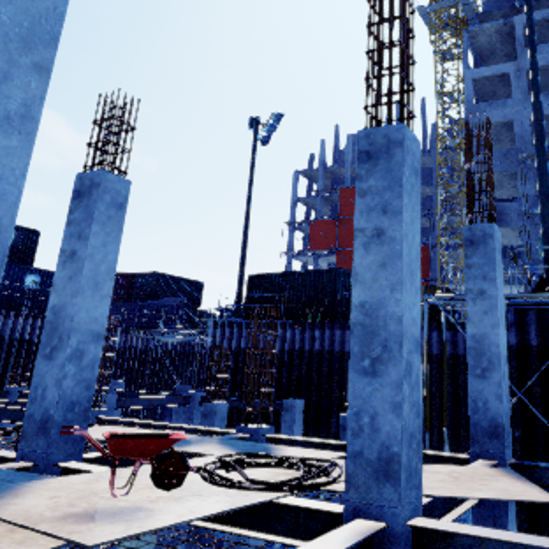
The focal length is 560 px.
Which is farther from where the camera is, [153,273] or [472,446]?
[153,273]

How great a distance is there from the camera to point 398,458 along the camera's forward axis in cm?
584

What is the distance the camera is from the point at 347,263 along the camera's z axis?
68.4 metres

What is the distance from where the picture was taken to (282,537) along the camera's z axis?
6711 mm

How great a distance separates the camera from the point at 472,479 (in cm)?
810

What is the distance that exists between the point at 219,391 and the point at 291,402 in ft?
14.8

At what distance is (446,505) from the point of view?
7837 millimetres

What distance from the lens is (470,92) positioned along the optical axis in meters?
40.0

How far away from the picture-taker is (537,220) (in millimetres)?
34608

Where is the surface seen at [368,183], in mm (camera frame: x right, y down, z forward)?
(1127, -1085, 6465)

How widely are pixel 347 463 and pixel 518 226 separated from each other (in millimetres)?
35109

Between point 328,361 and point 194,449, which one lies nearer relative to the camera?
point 194,449

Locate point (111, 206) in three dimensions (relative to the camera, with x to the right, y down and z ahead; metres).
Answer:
(-2.52, -1.15, 9.24)

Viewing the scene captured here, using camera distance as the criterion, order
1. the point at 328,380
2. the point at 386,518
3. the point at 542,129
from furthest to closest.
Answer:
the point at 328,380 → the point at 542,129 → the point at 386,518

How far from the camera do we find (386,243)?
624cm

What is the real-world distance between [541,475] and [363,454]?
5402 mm

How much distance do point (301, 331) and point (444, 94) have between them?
36838mm

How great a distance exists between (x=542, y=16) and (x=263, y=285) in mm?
29487

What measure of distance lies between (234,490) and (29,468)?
3.40m

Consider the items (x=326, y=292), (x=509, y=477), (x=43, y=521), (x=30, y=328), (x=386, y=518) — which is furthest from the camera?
(x=30, y=328)

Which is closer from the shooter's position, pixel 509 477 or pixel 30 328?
pixel 509 477

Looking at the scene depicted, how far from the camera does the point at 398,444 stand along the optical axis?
5859mm

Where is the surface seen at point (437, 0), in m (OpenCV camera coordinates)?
(17.56, -29.43, 54.85)
